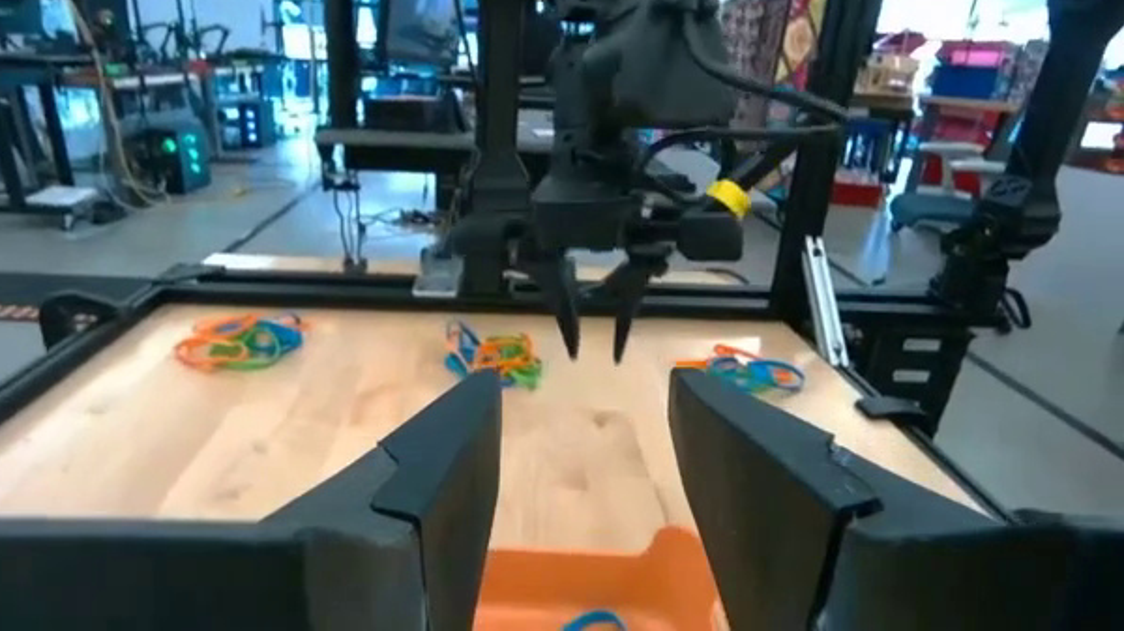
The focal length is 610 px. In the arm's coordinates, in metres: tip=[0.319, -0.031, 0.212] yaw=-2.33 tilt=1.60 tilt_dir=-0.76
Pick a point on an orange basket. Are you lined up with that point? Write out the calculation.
Orange basket: pixel (546, 586)
Where the gripper would land, going straight down: below the image
Gap right in the image ~ 0.006 m
Gap up in the image ~ 0.158 m
Image right, in the arm's axes = (cos(yaw), sin(yaw)) = (cos(-2.33), sin(-2.33)) = (-0.688, -0.725)
Image up, in the arm's axes = (-sin(yaw), cos(yaw)) = (0.725, -0.688)
Move = gap right * image right + gap up * image up = 0.006 * (-0.688, -0.725) + 0.158 * (0.725, -0.688) = (0.110, -0.113) m
Goal = tip + move = (0.319, -0.031) + (0.110, -0.113) = (0.429, -0.144) m
Length of the move = sqrt(0.110**2 + (-0.113)**2) = 0.158 m
Lined up (within 0.02 m)? 0.158 >= 0.02, so no
